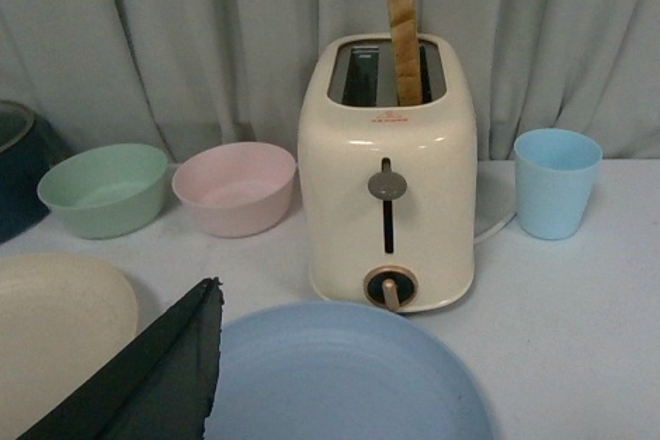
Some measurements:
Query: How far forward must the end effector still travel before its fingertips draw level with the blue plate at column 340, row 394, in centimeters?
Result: Around 17 cm
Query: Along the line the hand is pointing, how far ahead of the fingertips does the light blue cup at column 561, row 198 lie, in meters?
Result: Around 0.32 m
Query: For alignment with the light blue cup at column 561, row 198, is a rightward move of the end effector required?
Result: Yes
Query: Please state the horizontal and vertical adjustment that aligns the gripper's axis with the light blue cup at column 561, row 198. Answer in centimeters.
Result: 14 cm right, then 20 cm down
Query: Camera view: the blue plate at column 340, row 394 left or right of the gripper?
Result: Left
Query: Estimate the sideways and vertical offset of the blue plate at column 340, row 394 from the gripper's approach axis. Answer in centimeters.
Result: 4 cm left, then 25 cm down
